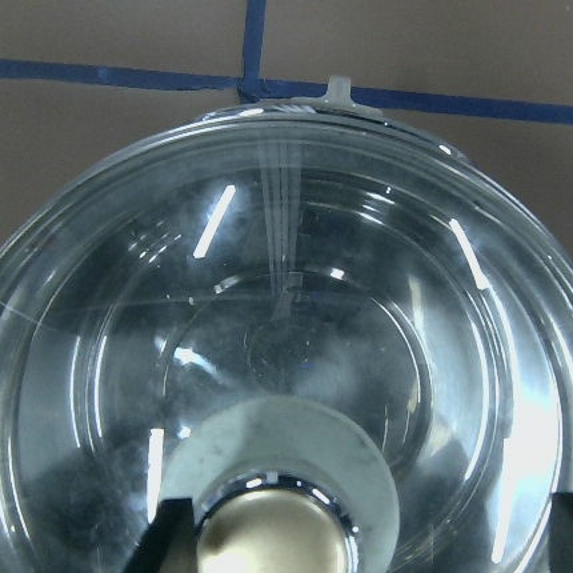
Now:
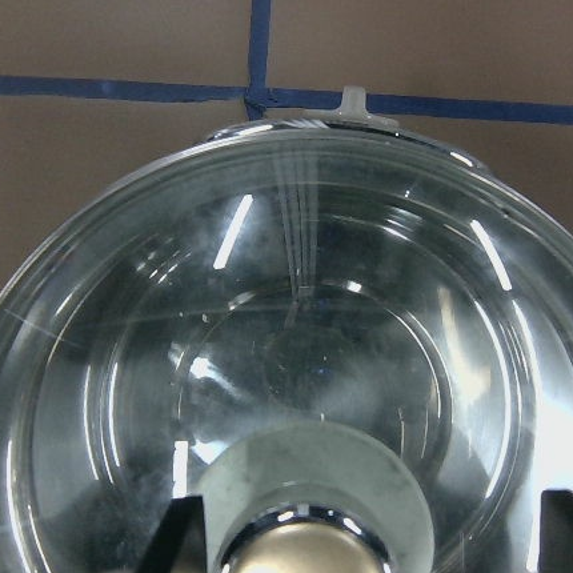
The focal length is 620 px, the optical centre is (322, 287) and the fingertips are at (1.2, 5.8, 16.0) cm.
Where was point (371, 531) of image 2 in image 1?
[338, 502]
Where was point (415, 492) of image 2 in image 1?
[382, 468]
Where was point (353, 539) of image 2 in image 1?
[319, 506]
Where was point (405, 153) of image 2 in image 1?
[382, 142]
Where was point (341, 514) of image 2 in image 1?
[310, 484]
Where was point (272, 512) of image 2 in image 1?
[241, 478]
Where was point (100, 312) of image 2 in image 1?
[86, 295]
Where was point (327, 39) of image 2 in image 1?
[320, 32]
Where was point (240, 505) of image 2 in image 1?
[211, 475]
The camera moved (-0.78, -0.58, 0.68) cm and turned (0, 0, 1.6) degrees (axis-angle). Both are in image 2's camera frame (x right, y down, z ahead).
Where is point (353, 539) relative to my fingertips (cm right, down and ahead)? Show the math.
Same point in image 1: (319, 506)
Lens distortion: small
Without the rotation = (319, 506) rotated by (0, 0, -1.6) degrees = (325, 506)
Disparity in y = 506 - 539 = -33 px
Pixels from centre = 506 - 287 = 219 px
Depth = (focal length · move down - pixels from centre · move ahead) / disparity = (620 · (-0.58) - 219 · 0.68) / (-33) = (-359.6 - 148.92) / (-33) = -508.52 / (-33) = 15.4 cm
Right of the camera = (x - centre x) · depth / focal length = (353 - 322) · 15.4 / 620 = 0.8 cm
Down from the camera = (y - centre y) · depth / focal length = (539 - 287) · 15.4 / 620 = 6.3 cm
Offset = (right, down, depth) - fingertips = (0.8, 6.3, 15.4) - (1.2, 5.8, 16.0) = (-0.4, 0.5, -0.6) cm
Between the fingers? yes
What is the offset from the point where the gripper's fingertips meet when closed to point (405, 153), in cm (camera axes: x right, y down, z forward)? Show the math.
Same point in image 1: (382, 142)
Lens distortion: small
Without the rotation = (382, 142) rotated by (0, 0, -1.6) degrees = (378, 140)
Disparity in x = 378 - 405 = -27 px
Pixels from centre = 378 - 322 = 56 px
Depth = (focal length · move right - pixels from centre · move ahead) / disparity = (620 · (-0.78) - 56 · 0.68) / (-27) = (-483.6 - 38.08) / (-27) = -521.68 / (-27) = 19.3 cm
Right of the camera = (x - centre x) · depth / focal length = (405 - 322) · 19.3 / 620 = 2.6 cm
Down from the camera = (y - centre y) · depth / focal length = (153 - 287) · 19.3 / 620 = -4.2 cm
Offset = (right, down, depth) - fingertips = (2.6, -4.2, 19.3) - (1.2, 5.8, 16.0) = (1.4, -10.0, 3.3) cm
Between the fingers? no
